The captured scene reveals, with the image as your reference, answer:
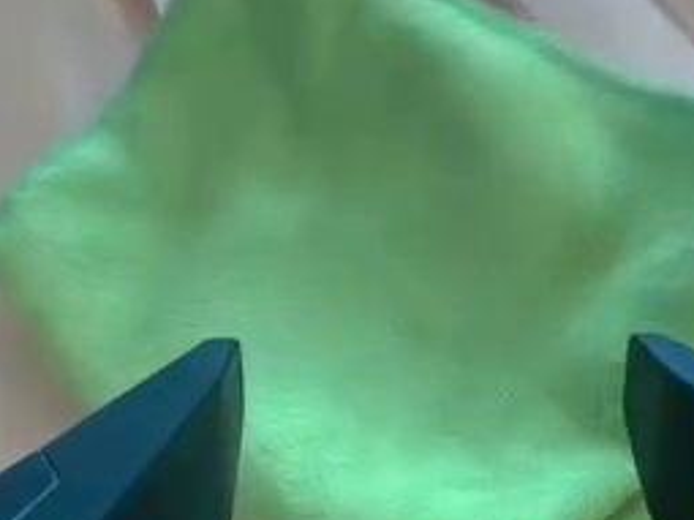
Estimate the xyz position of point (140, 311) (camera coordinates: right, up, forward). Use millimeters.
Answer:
(-59, -15, 253)

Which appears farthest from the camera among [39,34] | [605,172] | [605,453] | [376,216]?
[39,34]

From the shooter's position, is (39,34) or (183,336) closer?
(183,336)

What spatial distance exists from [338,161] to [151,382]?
0.16 m

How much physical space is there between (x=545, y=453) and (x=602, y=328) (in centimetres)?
3.0

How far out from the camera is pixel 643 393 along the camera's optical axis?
0.10m

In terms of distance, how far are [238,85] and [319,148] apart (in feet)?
0.12

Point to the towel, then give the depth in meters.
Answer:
(398, 300), 0.222 meters

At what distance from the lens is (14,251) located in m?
0.26

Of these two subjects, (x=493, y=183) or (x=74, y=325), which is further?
(x=74, y=325)

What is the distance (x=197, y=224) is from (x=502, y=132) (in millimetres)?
94

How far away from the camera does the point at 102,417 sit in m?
0.08

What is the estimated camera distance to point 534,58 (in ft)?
0.75

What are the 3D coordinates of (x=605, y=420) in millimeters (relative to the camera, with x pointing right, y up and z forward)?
(55, -34, 188)

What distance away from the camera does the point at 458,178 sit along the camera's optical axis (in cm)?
22.3

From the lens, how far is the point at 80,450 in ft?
0.25

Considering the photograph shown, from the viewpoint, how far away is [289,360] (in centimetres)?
22.7

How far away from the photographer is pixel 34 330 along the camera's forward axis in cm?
27.7
